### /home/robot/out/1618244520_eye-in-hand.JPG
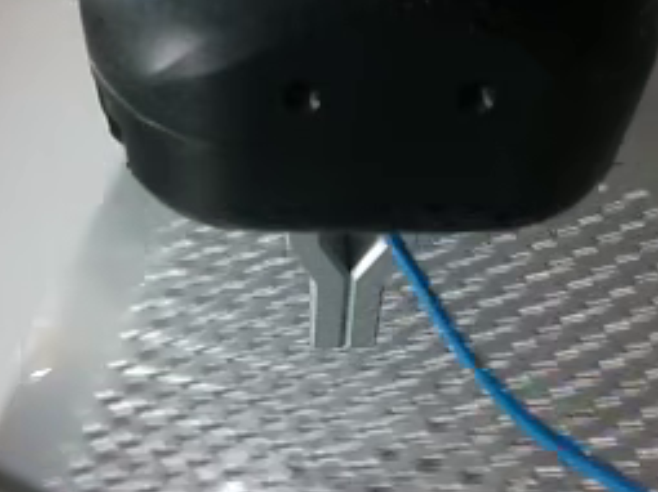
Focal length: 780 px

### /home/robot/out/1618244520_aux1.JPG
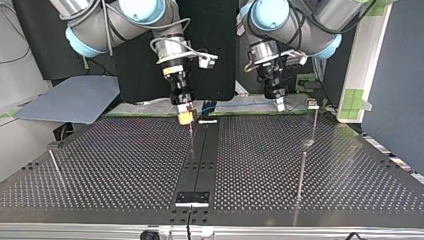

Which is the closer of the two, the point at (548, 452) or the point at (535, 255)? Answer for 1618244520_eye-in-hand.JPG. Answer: The point at (548, 452).
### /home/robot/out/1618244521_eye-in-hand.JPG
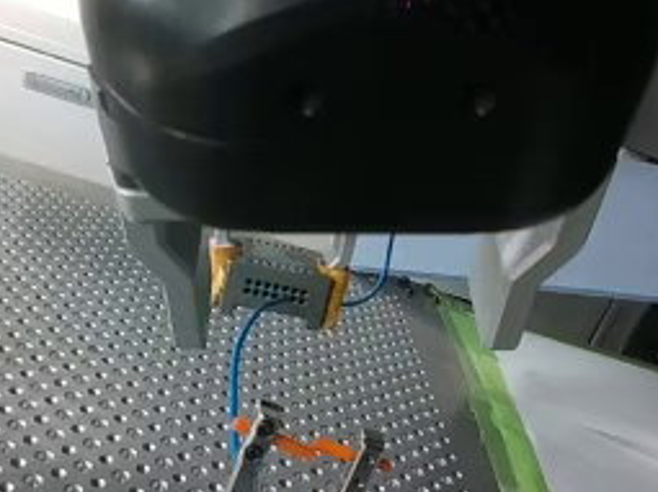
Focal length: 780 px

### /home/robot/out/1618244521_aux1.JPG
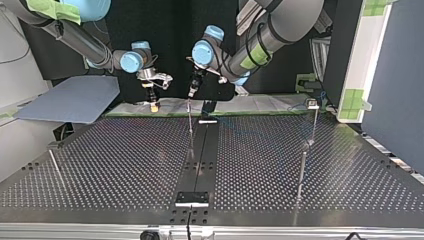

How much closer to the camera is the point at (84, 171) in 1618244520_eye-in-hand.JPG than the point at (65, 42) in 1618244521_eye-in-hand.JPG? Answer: 27.0 inches.
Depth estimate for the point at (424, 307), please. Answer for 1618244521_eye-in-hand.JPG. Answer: 31.0 inches.
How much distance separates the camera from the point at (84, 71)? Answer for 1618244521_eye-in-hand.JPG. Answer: 48.1 inches.
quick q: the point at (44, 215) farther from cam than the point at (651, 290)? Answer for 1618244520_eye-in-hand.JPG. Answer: Yes.
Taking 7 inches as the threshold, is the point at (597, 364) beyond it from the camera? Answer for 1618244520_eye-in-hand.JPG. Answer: Yes.
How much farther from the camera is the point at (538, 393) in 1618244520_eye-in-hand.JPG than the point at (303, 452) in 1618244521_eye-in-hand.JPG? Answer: 7.6 inches.
